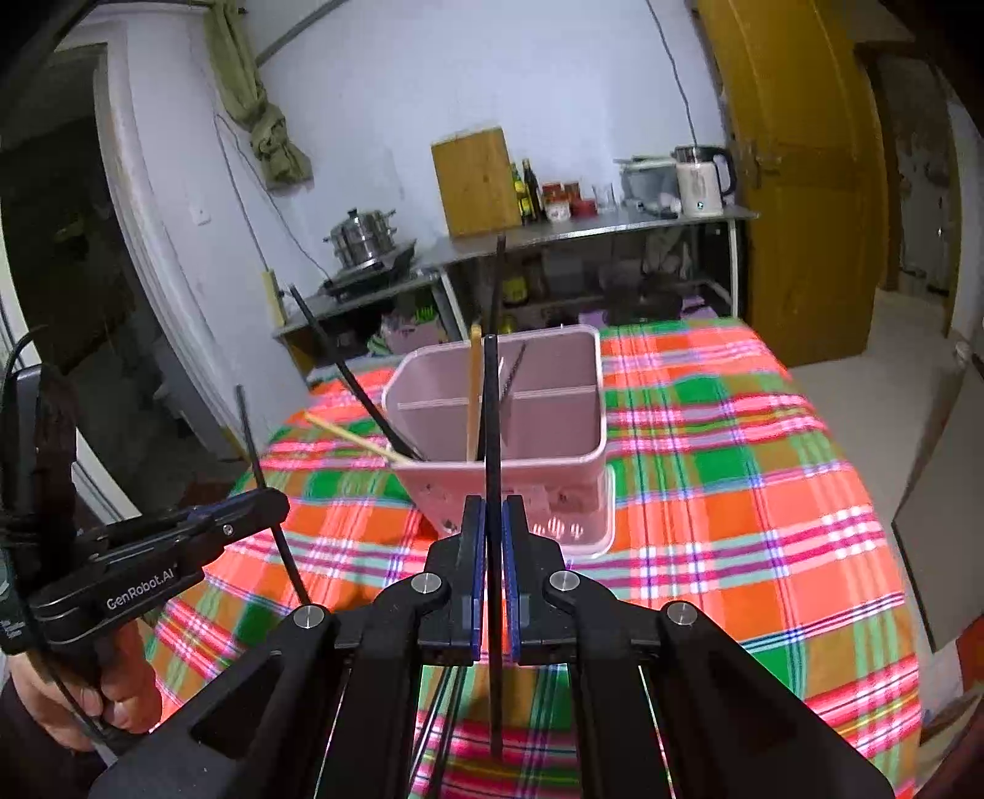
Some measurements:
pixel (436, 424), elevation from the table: 10.1 cm
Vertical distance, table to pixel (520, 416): 10.0 cm
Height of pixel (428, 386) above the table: 10.8 cm
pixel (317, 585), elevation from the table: 0.0 cm
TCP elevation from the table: 15.1 cm
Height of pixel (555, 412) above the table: 10.0 cm
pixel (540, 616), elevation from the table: 17.9 cm
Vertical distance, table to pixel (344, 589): 0.0 cm
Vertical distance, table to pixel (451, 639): 18.6 cm
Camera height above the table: 25.5 cm
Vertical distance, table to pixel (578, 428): 8.7 cm
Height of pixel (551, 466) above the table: 9.9 cm
